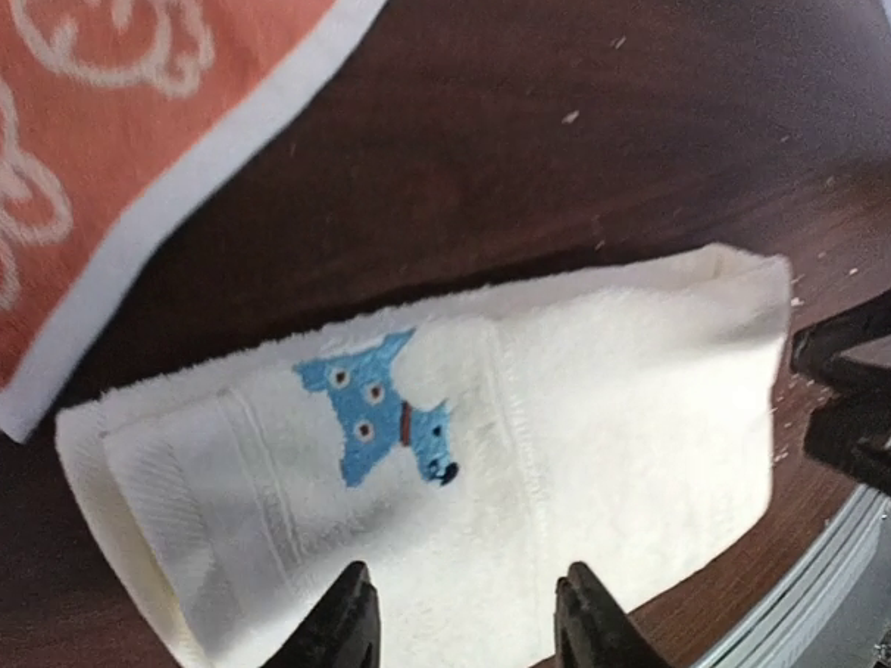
Is the towel at (471, 443) less than 3 cm from where the fingers end? Answer yes or no.
Answer:
no
